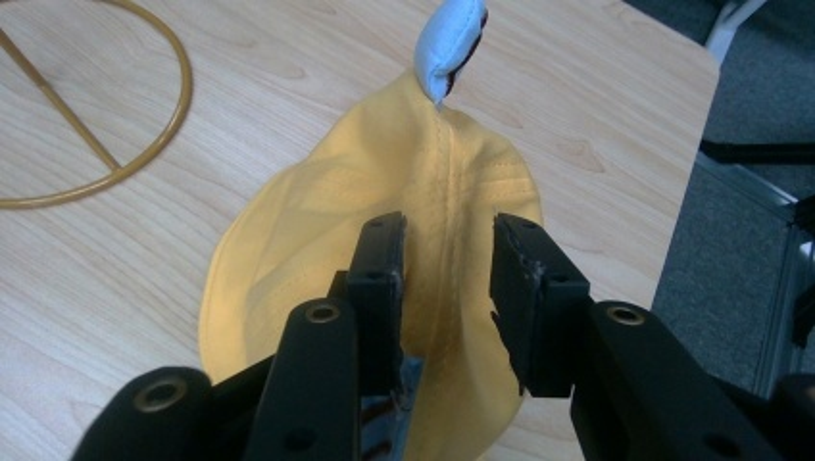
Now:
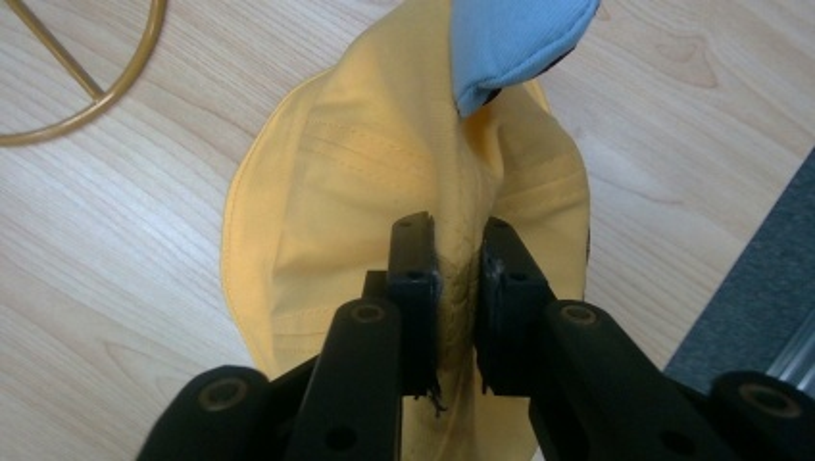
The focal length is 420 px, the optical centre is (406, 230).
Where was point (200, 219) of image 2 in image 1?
[197, 272]
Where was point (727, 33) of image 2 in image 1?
[601, 139]
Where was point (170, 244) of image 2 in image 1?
[163, 296]
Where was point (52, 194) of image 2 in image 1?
[50, 252]
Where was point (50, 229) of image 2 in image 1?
[39, 284]
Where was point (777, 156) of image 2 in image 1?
[658, 218]
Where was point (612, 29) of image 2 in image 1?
[525, 134]
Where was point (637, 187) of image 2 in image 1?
[566, 240]
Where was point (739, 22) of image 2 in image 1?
[606, 133]
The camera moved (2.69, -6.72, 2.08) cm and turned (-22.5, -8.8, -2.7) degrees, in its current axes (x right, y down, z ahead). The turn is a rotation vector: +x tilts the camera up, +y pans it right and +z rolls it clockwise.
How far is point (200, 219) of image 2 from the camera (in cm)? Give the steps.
Same point in image 1: (197, 272)
Lens distortion: small
Corrected for the turn = (197, 272) rotated by (22.5, 8.8, 2.7) degrees = (268, 97)
Shift in y = 97 - 219 = -122 px
Pixels from centre = 97 - 230 = -133 px
Depth = (focal length * move down - pixels from centre * move ahead) / shift = (420 * (-6.72) - (-133) * 2.08) / (-122) = (-2822.4 - (-276.64)) / (-122) = -2545.76 / (-122) = 20.9 cm
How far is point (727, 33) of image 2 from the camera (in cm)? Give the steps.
Same point in image 1: (601, 139)
Lens distortion: small
Corrected for the turn = (601, 139) rotated by (22.5, 8.8, 2.7) degrees = (747, -68)
Shift in y = -68 - 33 = -101 px
Pixels from centre = -68 - 230 = -298 px
Depth = (focal length * move down - pixels from centre * move ahead) / shift = (420 * (-6.72) - (-298) * 2.08) / (-101) = (-2822.4 - (-619.84)) / (-101) = -2202.56 / (-101) = 21.8 cm
